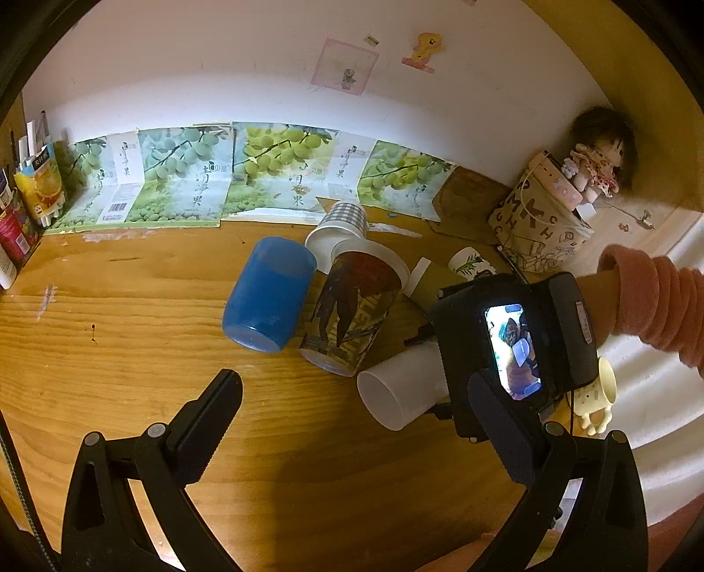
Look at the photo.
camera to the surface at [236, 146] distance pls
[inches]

I'd say 13in.

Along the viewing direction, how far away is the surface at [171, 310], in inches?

Approximately 9in.

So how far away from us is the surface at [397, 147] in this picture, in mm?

Looks like 379mm.

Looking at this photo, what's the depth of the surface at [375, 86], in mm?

The depth is 287mm.

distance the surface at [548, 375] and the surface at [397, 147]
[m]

Roughly 0.38m.

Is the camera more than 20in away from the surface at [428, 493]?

No

